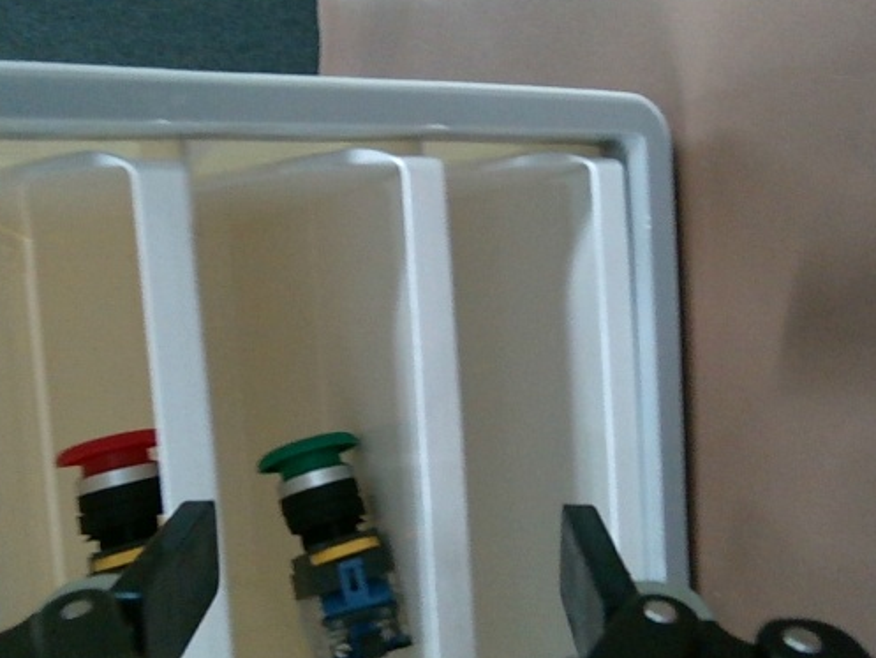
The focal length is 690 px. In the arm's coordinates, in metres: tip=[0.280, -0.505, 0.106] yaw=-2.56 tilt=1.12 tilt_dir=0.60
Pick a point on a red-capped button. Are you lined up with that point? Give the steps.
Red-capped button: at (120, 450)
Spot straight below the gripper: (724, 467)
Error right in the image ≈ -0.105 m
Error up in the image ≈ 0.003 m
Image right, in the arm's axes = (cos(yaw), sin(yaw)) = (cos(-2.56), sin(-2.56)) = (-0.836, -0.549)
Image up, in the arm's axes = (-sin(yaw), cos(yaw)) = (0.549, -0.836)
Move = error right * image right + error up * image up = -0.105 * (-0.836, -0.549) + 0.003 * (0.549, -0.836) = (0.089, 0.055) m
New position = tip + move = (0.280, -0.505) + (0.089, 0.055) = (0.369, -0.450) m
Distance to move = sqrt(0.089^2 + 0.055^2) = 0.105 m
Lined up (within 0.02 m)? 0.105 >= 0.02, so no
